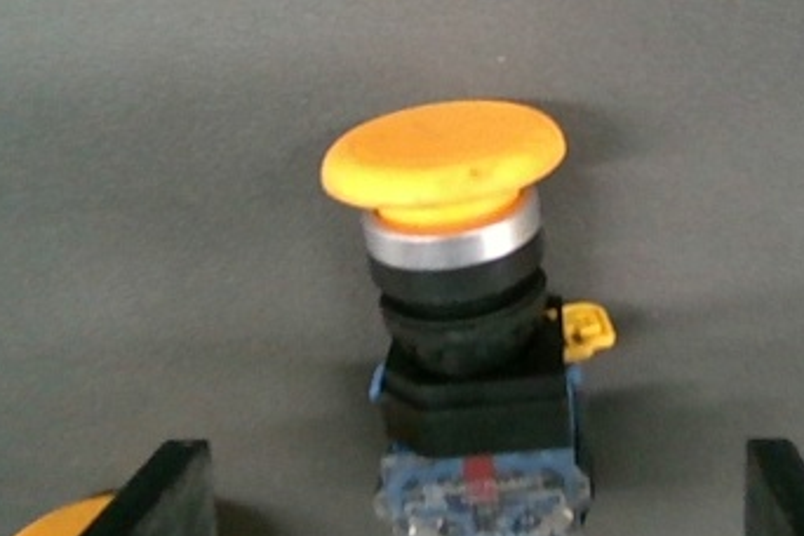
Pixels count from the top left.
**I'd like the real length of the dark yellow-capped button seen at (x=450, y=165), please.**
The span of the dark yellow-capped button seen at (x=450, y=165) along its longest direction is 3.8 cm.

